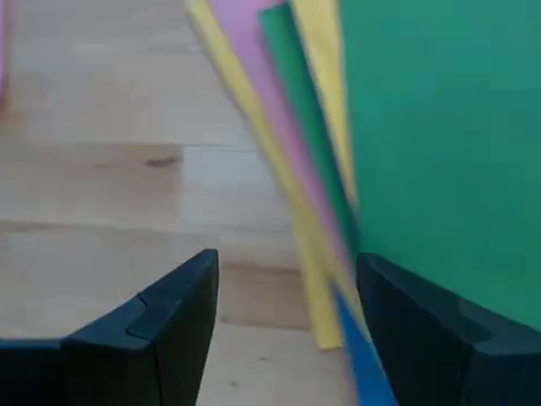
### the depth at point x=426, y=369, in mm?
about 72 millimetres

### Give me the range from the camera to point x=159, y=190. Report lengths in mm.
about 186 millimetres

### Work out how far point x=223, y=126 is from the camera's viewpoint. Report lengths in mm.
about 179 millimetres

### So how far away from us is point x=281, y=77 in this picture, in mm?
about 167 millimetres

